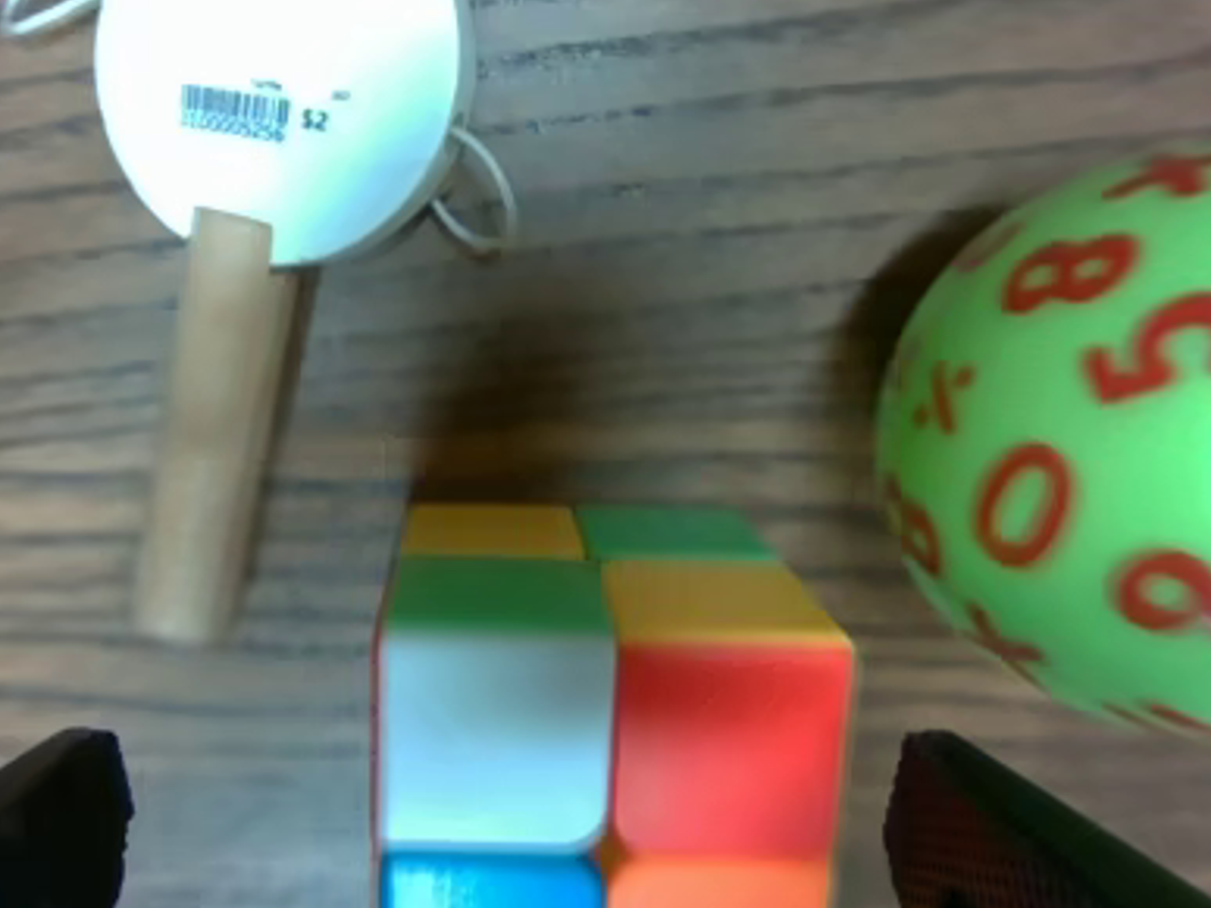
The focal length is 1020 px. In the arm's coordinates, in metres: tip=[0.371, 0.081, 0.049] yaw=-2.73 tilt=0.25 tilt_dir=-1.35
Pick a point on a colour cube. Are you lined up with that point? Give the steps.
Colour cube: at (614, 662)
Going straight down, the gripper lands at: (487, 765)
Offset right in the picture ≈ 0.013 m
Offset up in the picture ≈ 0.010 m
Picture right, in the arm's axes = (cos(yaw), sin(yaw)) = (cos(-2.73), sin(-2.73)) = (-0.916, -0.400)
Picture up, in the arm's axes = (-sin(yaw), cos(yaw)) = (0.400, -0.916)
Move = offset right × picture right + offset up × picture up = 0.013 × (-0.916, -0.400) + 0.010 × (0.400, -0.916) = (-0.008, -0.014) m
Goal = tip + move = (0.371, 0.081) + (-0.008, -0.014) = (0.363, 0.067) m
Length of the move = √((-0.008)² + (-0.014)²) = 0.016 m
Lined up (within 0.02 m)? 0.016 < 0.02, so yes
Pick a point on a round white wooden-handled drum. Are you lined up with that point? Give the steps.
Round white wooden-handled drum: at (283, 20)
Going straight down, the gripper lands at: (487, 765)
Offset right in the picture ≈ -0.023 m
Offset up in the picture ≈ 0.077 m
Picture right, in the arm's axes = (cos(yaw), sin(yaw)) = (cos(-2.73), sin(-2.73)) = (-0.916, -0.400)
Picture up, in the arm's axes = (-sin(yaw), cos(yaw)) = (0.400, -0.916)
Move = offset right × picture right + offset up × picture up = -0.023 × (-0.916, -0.400) + 0.077 × (0.400, -0.916) = (0.052, -0.061) m
Goal = tip + move = (0.371, 0.081) + (0.052, -0.061) = (0.423, 0.020) m
Length of the move = √(0.052² + (-0.061)²) = 0.080 m
Lined up (within 0.02 m)? 0.080 ≥ 0.02, so no
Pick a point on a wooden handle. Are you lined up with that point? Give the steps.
Wooden handle: at (233, 330)
Going straight down, the gripper lands at: (487, 765)
Offset right in the picture ≈ -0.031 m
Offset up in the picture ≈ 0.039 m
Picture right, in the arm's axes = (cos(yaw), sin(yaw)) = (cos(-2.73), sin(-2.73)) = (-0.916, -0.400)
Picture up, in the arm's axes = (-sin(yaw), cos(yaw)) = (0.400, -0.916)
Move = offset right × picture right + offset up × picture up = -0.031 × (-0.916, -0.400) + 0.039 × (0.400, -0.916) = (0.044, -0.023) m
Goal = tip + move = (0.371, 0.081) + (0.044, -0.023) = (0.415, 0.058) m
Length of the move = √(0.044² + (-0.023)²) = 0.050 m
Lined up (within 0.02 m)? 0.050 ≥ 0.02, so no
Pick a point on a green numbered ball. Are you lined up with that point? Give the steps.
Green numbered ball: at (1193, 408)
Going straight down, the gripper lands at: (487, 765)
Offset right in the picture ≈ 0.063 m
Offset up in the picture ≈ 0.036 m
Picture right, in the arm's axes = (cos(yaw), sin(yaw)) = (cos(-2.73), sin(-2.73)) = (-0.916, -0.400)
Picture up, in the arm's axes = (-sin(yaw), cos(yaw)) = (0.400, -0.916)
Move = offset right × picture right + offset up × picture up = 0.063 × (-0.916, -0.400) + 0.036 × (0.400, -0.916) = (-0.043, -0.058) m
Goal = tip + move = (0.371, 0.081) + (-0.043, -0.058) = (0.328, 0.023) m
Length of the move = √((-0.043)² + (-0.058)²) = 0.072 m
Lined up (within 0.02 m)? 0.072 ≥ 0.02, so no
